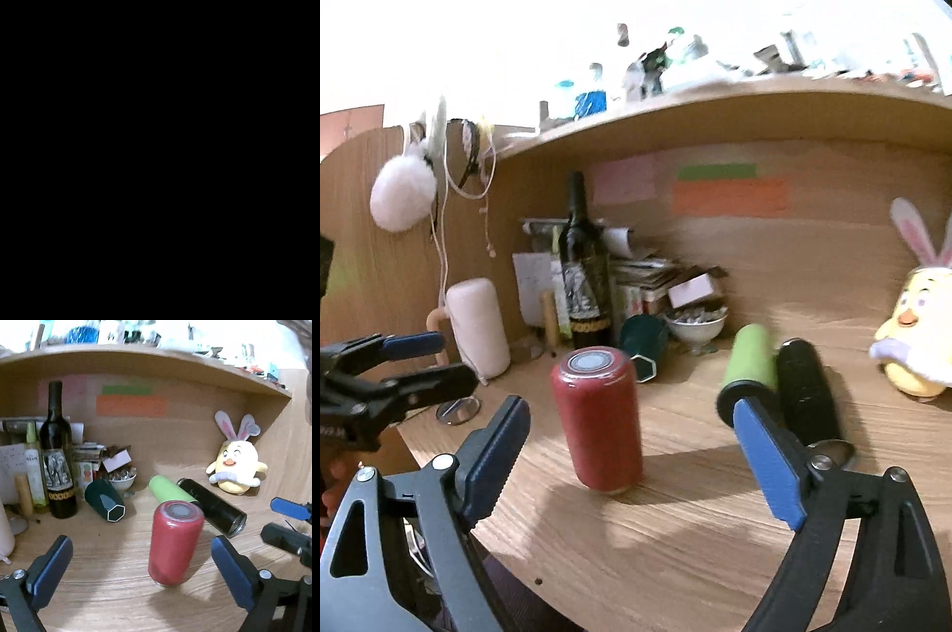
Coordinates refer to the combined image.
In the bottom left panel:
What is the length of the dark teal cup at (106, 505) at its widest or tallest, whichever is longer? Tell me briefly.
It comes to about 4.2 inches.
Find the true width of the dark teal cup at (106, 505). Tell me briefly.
I'd estimate 2.5 inches.
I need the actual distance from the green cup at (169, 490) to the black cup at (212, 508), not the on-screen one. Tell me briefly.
Approximately 4.2 inches.
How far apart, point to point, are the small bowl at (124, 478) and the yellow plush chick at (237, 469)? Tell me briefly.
Around 13.3 inches.
